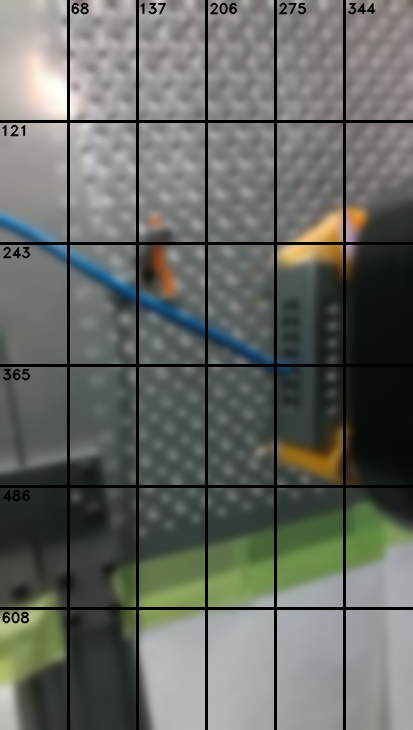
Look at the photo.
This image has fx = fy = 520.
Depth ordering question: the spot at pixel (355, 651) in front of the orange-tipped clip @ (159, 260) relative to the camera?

Nope

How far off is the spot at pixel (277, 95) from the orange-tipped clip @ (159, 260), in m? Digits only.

0.241

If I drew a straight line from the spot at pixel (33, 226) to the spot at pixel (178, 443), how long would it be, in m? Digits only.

0.175

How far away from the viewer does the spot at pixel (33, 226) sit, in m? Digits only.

0.334

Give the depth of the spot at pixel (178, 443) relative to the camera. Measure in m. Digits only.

0.373

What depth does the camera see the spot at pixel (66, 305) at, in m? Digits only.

0.344

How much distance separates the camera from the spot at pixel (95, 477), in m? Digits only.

0.353

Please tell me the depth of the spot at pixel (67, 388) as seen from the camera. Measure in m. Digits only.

0.348

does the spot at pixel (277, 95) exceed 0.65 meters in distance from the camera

Nope

